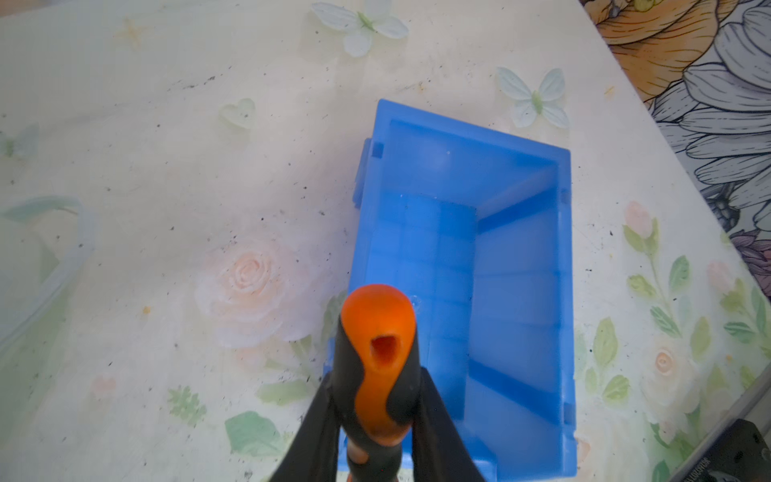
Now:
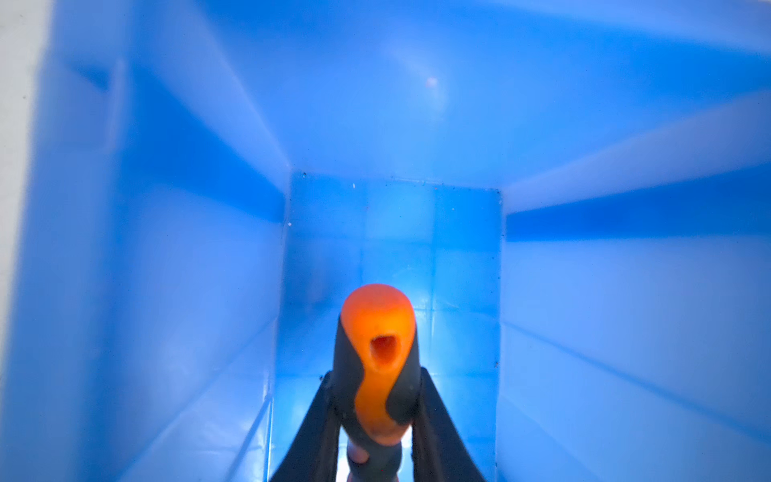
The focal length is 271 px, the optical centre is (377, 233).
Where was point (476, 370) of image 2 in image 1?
[467, 292]
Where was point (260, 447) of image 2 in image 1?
hidden
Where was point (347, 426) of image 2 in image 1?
on the gripper
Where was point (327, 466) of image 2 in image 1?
on the gripper
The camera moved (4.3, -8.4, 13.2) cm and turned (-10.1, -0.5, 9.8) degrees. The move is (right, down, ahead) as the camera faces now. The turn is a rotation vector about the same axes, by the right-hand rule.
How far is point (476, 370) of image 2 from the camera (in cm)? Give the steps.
Same point in image 1: (467, 292)
Lens distortion: small, but non-square pixels can throw off triangulation
Depth ~ 15.5 cm
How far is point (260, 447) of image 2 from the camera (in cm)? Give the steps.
Same point in image 1: hidden, so can't triangulate
Depth ~ 13.1 cm
